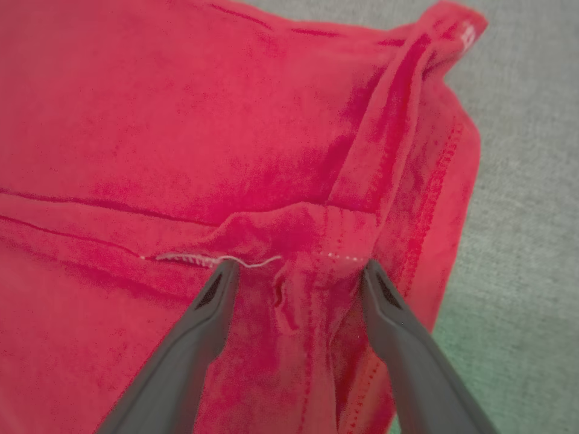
Could you tell me how far apart the spot at <545, 225> and the spot at <211, 237> really are?
124 millimetres
Could you tell me how far apart the spot at <252, 220> and the hem @ <327, 240> really are?
27 millimetres
Could you tell me how far apart the spot at <213, 266> and the spot at <262, 391> really are?
44 millimetres
Could you tell me how far apart the spot at <17, 125> and the spot at <49, 366> really are?
105 millimetres
hey which is further back, the spot at <49, 366> or the spot at <17, 125>
The spot at <17, 125>
How far from the camera would you say the hem @ <327, 240> is?
95 millimetres
What depth would a depth sensor at the camera report for the spot at <252, 220>?
102 millimetres
